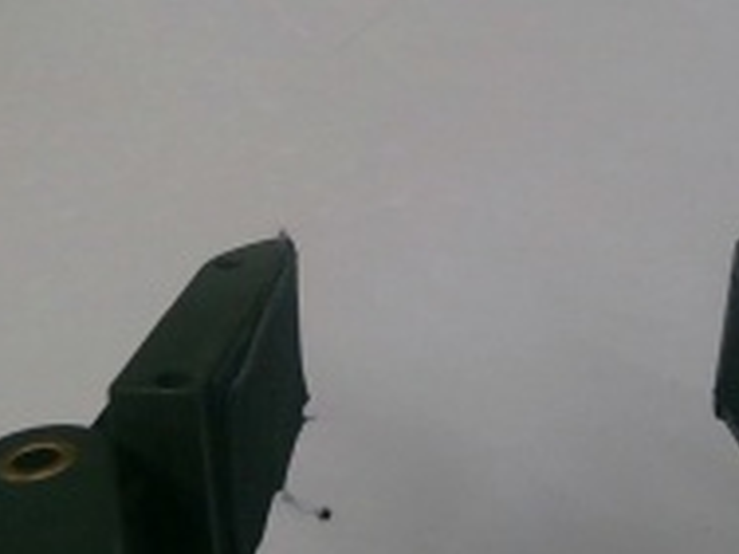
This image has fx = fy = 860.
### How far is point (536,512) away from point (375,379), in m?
0.041 meters

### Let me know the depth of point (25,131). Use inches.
9.6 inches

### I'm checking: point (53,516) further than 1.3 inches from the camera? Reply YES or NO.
YES

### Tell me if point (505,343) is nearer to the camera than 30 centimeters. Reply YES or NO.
YES

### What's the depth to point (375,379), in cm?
16.7 centimeters

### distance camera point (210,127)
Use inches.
9.1 inches

